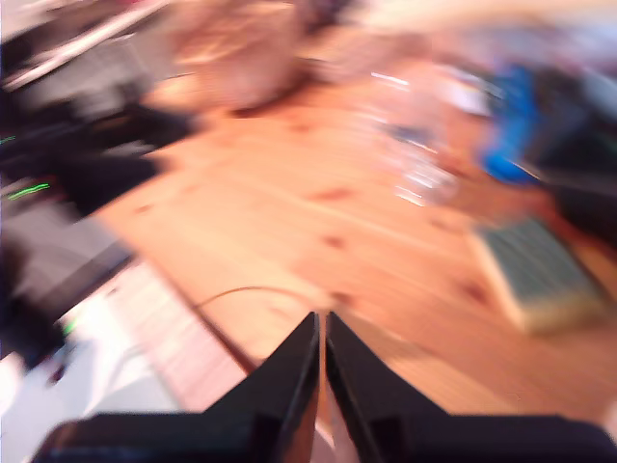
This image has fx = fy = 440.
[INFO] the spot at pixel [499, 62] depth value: 48.1 cm
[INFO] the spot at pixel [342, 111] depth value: 70.5 cm
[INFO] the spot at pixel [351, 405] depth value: 8.5 cm
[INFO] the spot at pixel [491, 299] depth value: 34.4 cm
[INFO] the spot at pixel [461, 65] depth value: 52.5 cm
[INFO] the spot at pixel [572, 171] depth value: 38.0 cm
